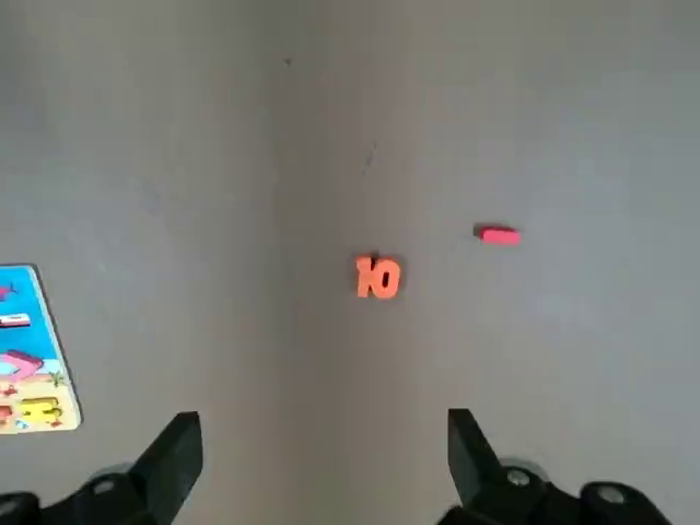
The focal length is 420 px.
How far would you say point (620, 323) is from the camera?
412 millimetres

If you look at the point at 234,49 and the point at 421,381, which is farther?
the point at 421,381

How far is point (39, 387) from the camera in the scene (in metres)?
0.420

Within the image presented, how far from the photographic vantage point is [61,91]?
0.338m

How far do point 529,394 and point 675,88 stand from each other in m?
0.304

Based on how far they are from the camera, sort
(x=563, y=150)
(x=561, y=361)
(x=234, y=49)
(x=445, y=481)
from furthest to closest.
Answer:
(x=445, y=481) → (x=561, y=361) → (x=563, y=150) → (x=234, y=49)

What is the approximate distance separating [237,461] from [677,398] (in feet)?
1.541

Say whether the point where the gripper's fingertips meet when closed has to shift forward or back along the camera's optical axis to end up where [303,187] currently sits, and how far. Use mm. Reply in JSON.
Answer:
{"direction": "forward", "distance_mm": 212}

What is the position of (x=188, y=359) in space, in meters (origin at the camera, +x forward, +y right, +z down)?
(0.415, -0.160, 0.093)

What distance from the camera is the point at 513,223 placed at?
38.1 centimetres

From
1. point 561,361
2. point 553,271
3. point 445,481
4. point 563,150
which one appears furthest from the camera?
point 445,481

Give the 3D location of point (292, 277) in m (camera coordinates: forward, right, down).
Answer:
(0.392, -0.054, 0.012)

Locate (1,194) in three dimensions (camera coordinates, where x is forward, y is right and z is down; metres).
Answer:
(0.363, -0.302, -0.061)

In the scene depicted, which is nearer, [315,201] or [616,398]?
[315,201]

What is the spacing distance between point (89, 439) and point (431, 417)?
1.184ft

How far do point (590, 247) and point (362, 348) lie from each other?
0.764 feet

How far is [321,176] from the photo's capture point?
365mm

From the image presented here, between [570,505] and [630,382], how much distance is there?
0.421 m

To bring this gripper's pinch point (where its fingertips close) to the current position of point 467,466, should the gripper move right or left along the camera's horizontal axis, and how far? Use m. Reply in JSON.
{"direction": "right", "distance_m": 0.039}

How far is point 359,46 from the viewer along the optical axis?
333mm

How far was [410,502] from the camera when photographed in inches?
18.82

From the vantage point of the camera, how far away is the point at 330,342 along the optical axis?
0.414m

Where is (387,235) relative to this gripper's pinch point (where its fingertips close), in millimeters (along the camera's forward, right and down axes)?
(227, 41, -80)

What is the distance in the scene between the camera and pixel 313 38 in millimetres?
331

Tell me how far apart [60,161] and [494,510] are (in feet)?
1.344

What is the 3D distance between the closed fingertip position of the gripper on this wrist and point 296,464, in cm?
34.7

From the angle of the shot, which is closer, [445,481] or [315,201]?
[315,201]
